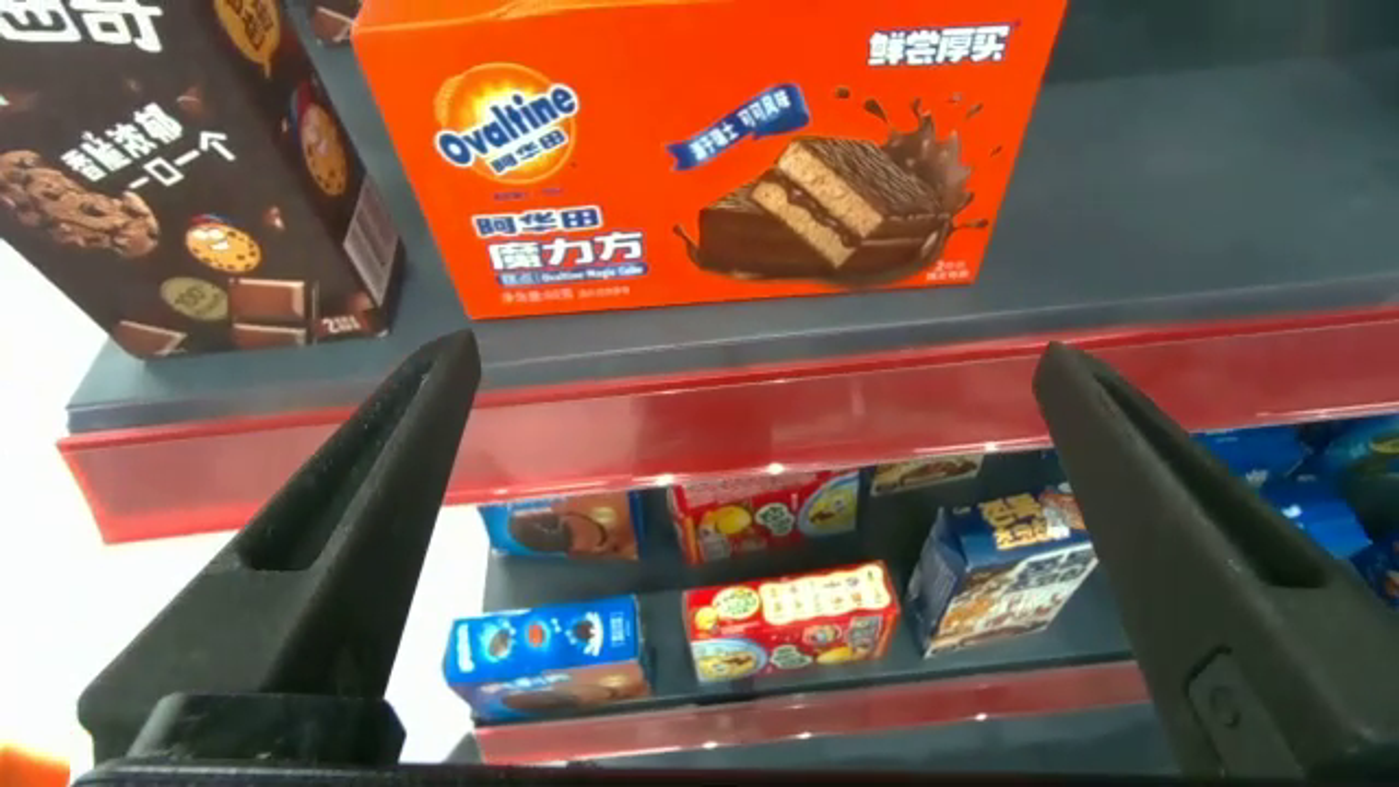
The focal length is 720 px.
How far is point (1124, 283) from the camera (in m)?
0.206
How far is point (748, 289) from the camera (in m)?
0.203
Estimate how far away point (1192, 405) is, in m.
0.203
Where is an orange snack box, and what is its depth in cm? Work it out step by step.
Location: (814, 619)
Edges: (688, 638), (898, 606)
Apparent size = sqrt((898 - 688)^2 + (638 - 606)^2) = 212 px
Actual size ≈ 12.2 cm
Distance = focal length * actual size / apparent size = 720 * 12.2 / 212 = 41.4 cm
